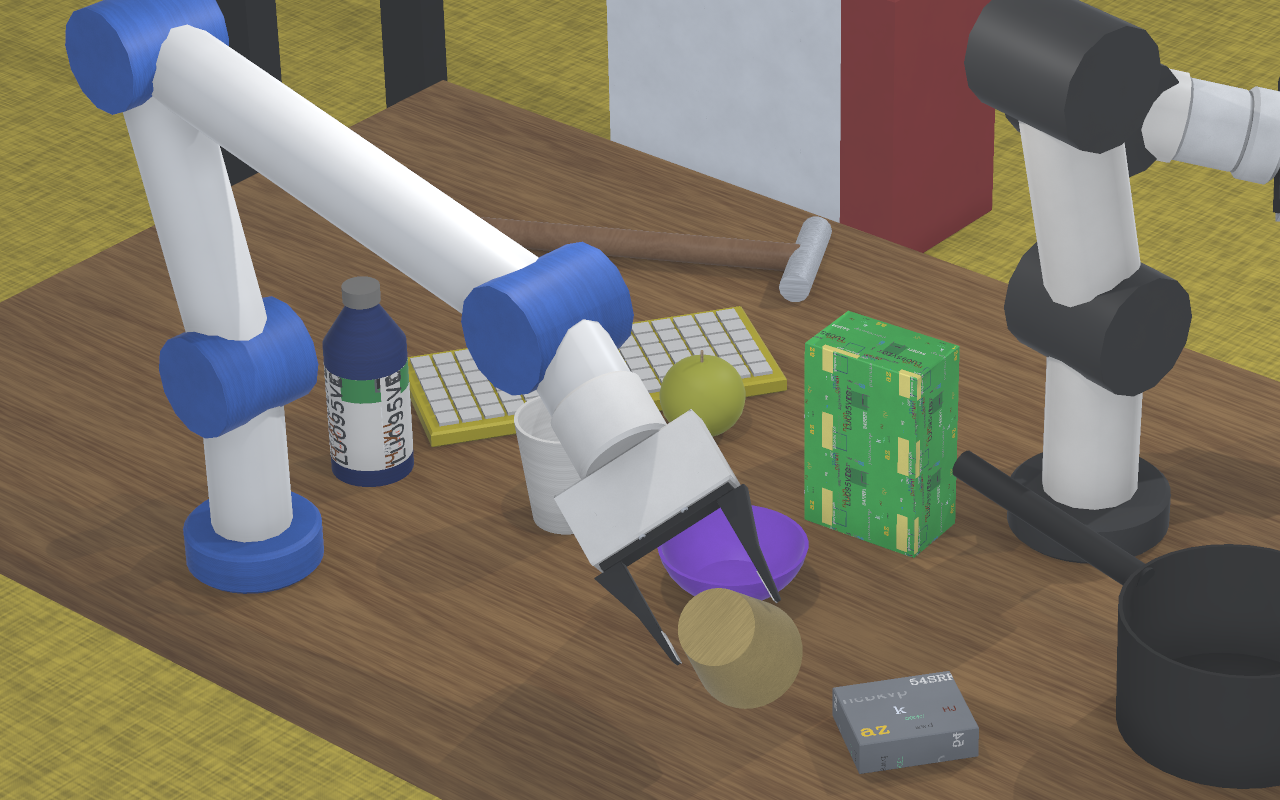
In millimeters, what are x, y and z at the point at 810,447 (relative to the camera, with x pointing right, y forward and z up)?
(131, 2853, -37)

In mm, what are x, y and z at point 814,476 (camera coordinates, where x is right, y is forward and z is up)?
(135, 2864, -59)

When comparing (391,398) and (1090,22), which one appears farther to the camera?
(391,398)

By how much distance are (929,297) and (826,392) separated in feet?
1.315

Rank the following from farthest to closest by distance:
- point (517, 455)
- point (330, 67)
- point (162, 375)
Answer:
point (330, 67) → point (517, 455) → point (162, 375)

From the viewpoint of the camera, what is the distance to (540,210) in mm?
3352

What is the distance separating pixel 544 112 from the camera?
5.213 m

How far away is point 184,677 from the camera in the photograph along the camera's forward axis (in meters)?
4.025

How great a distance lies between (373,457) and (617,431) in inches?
19.42

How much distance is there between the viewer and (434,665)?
272.9cm

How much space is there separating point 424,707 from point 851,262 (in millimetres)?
749

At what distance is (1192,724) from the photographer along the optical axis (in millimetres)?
2560

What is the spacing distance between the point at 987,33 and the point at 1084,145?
0.353 ft

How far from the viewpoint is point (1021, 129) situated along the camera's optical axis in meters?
2.673

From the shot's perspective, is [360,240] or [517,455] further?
[517,455]

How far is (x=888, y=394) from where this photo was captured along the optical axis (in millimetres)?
2782

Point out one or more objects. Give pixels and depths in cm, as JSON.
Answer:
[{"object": "bowl", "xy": [727, 560], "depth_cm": 283.5}, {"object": "bottle", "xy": [367, 390], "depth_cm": 290.2}]

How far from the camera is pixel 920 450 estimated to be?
2796 millimetres
